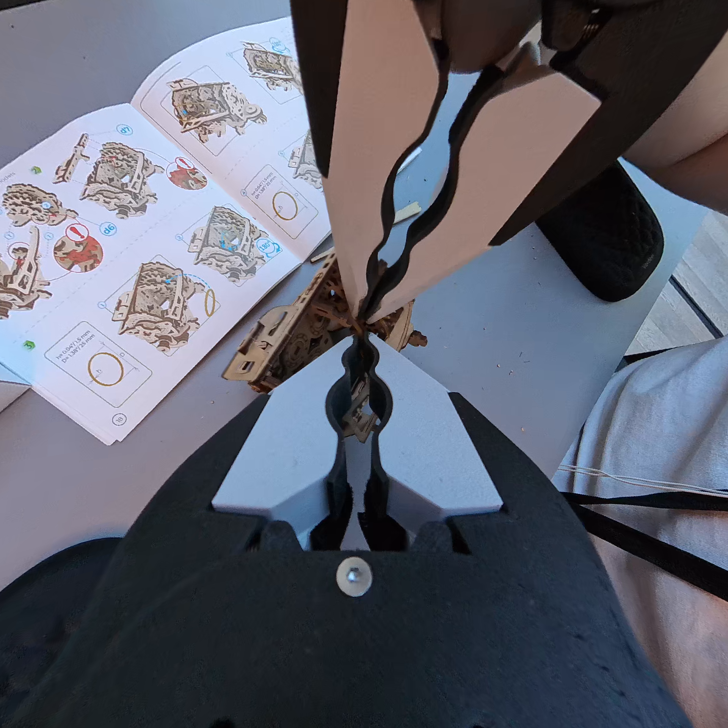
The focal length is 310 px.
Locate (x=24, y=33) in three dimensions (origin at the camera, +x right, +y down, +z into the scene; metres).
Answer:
(-0.200, -0.195, 0.180)

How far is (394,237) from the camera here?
0.237 m

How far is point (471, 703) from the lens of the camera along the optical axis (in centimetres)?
3.8

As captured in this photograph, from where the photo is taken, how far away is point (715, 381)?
21.1cm

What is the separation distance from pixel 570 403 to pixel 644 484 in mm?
77

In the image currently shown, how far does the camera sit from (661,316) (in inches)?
58.39

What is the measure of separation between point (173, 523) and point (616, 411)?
1.015 ft

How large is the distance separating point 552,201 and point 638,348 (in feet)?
5.796

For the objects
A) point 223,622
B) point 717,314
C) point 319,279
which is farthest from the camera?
point 717,314

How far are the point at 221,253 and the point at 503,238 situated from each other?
162 millimetres

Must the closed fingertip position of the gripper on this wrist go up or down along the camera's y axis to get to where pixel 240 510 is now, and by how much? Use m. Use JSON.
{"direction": "down", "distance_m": 0.045}

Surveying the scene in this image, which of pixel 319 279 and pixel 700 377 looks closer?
pixel 319 279

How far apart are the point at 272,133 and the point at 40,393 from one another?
0.204 metres

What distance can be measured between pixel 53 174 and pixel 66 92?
2.31 inches

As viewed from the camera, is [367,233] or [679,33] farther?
[367,233]

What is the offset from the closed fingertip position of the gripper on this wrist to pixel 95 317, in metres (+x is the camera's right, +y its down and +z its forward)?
(-0.145, -0.011, 0.013)

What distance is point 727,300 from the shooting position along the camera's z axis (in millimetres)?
1672

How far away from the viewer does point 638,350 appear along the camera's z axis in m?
1.383

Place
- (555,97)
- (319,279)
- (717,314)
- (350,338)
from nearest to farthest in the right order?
(555,97) → (350,338) → (319,279) → (717,314)

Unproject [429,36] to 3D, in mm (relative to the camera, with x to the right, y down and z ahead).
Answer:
(15, -73, 68)

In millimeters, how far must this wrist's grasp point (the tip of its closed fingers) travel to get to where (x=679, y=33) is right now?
123

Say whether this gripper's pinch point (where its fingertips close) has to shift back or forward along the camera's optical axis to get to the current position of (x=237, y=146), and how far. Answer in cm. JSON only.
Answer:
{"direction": "forward", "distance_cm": 4.5}

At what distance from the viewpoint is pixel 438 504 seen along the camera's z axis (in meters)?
0.065

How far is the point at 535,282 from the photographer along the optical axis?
0.274 meters

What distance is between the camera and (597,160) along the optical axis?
79 mm

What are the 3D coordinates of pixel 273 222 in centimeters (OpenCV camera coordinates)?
(-6.0, -9.5, 20.4)

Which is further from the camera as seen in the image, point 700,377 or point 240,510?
point 700,377
